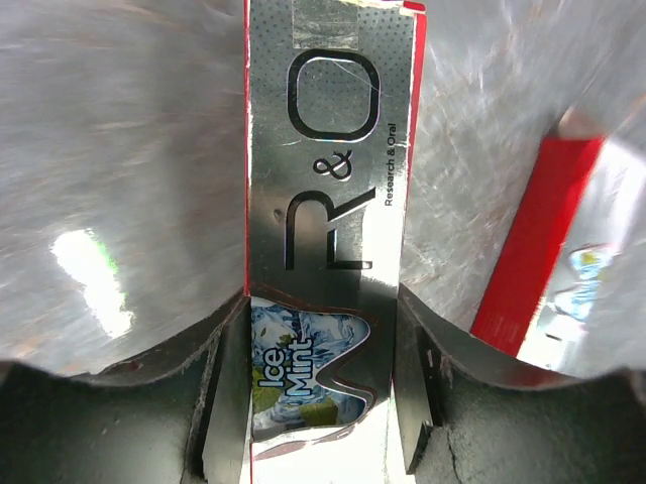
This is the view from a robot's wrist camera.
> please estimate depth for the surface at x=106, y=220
16.8 cm.
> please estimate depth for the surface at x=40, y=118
15.2 cm.
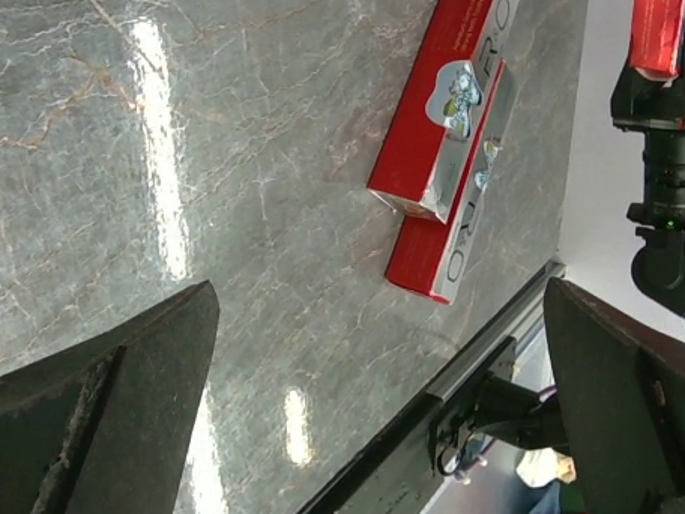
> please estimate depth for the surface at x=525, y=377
80.8 cm.
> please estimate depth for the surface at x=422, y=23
40.0 cm.
